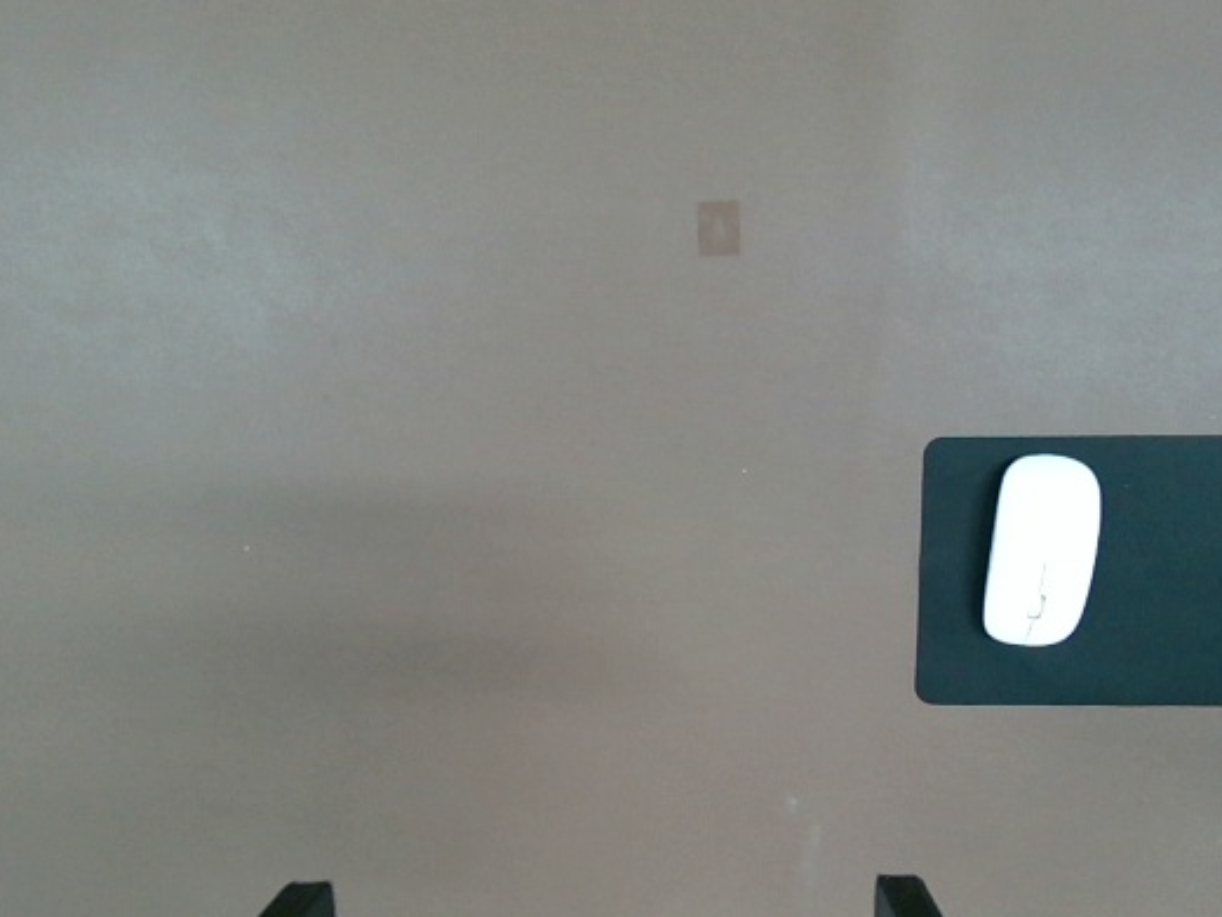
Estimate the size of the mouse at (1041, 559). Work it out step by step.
Real size ≈ 11.2 cm
Opposite edges: (1030, 645), (1056, 454)
Apparent size = √((1056 - 1030)² + (645 - 454)²) = 193 px
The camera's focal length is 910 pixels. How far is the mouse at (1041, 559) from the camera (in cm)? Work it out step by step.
Distance from the camera = focal length · real size / apparent size = 910 · 11.2 / 193 = 52.8 cm
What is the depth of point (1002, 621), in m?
0.532
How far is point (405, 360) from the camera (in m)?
0.540
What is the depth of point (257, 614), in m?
0.574
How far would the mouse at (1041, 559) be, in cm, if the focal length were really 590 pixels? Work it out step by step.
Distance from the camera = focal length · real size / apparent size = 590 · 11.2 / 193 = 34.2 cm
